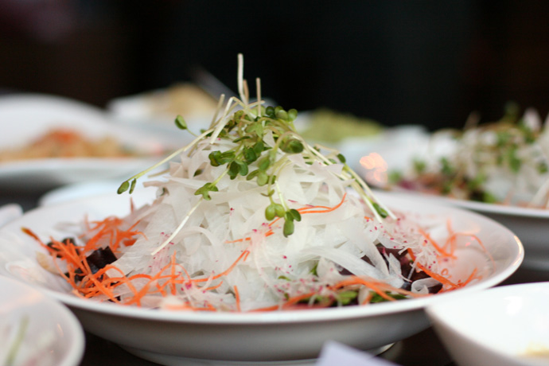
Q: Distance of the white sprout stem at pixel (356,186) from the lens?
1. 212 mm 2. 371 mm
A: 2. 371 mm
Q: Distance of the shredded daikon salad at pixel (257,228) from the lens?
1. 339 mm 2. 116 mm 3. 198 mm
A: 1. 339 mm
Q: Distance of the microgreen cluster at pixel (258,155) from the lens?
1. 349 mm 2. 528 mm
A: 1. 349 mm
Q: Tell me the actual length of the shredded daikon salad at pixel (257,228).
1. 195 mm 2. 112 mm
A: 1. 195 mm
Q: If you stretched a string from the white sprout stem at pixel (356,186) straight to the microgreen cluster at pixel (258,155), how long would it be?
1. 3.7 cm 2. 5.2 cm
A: 2. 5.2 cm
